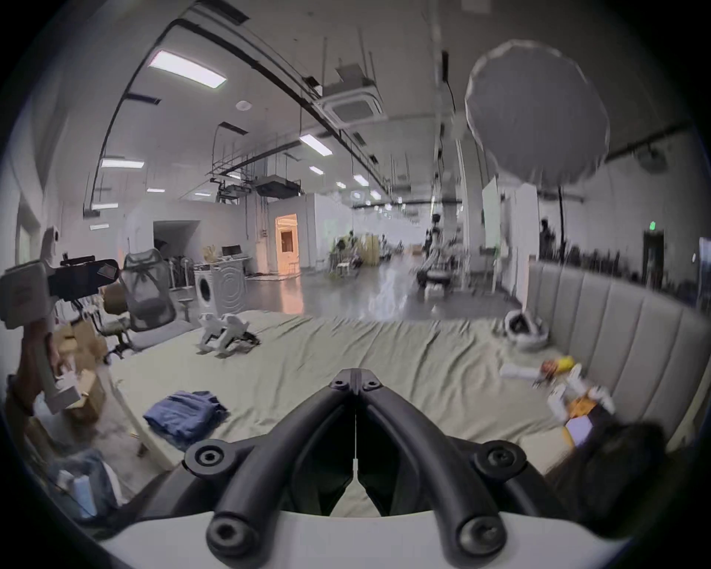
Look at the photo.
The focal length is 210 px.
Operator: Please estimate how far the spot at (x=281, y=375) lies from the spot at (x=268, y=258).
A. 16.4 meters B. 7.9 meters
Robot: B
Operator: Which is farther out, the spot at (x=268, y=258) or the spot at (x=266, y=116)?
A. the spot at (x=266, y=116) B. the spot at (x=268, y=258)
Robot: B
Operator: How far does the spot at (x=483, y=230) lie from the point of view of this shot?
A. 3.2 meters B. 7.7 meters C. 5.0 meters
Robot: C
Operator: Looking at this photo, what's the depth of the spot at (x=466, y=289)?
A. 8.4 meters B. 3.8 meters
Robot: B
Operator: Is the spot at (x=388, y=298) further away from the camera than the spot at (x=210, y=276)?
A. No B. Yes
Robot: B
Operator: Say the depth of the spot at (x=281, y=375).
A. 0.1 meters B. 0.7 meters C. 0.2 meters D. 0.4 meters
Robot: B
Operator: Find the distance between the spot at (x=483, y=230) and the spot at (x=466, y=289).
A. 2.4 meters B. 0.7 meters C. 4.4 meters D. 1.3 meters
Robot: A
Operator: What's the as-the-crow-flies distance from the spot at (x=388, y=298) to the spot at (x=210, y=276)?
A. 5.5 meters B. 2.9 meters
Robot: B
